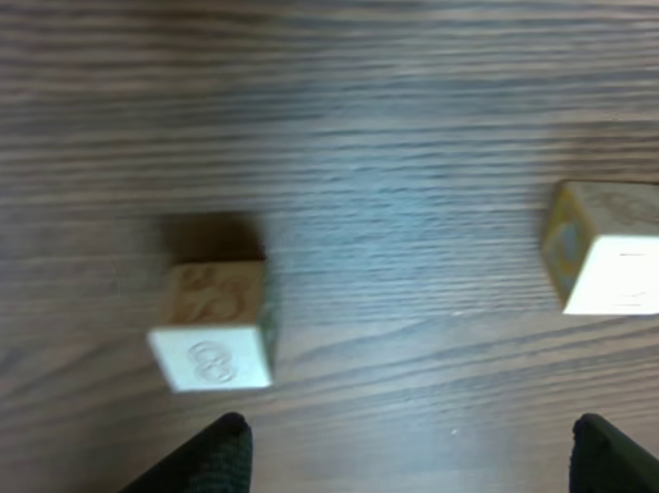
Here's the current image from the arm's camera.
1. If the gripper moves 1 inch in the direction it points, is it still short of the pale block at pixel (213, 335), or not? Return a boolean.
True
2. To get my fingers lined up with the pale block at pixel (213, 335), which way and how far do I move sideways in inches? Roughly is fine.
2 left
